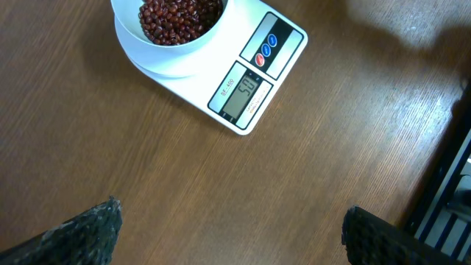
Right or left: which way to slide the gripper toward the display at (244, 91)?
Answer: Looks like right.
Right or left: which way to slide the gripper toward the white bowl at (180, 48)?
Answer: Looks like left.
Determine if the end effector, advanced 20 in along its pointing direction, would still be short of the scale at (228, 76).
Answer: no
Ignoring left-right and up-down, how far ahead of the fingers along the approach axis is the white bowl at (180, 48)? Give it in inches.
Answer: That'd be 7.3 in.
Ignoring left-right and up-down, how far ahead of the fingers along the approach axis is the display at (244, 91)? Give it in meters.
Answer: 0.214 m ahead.
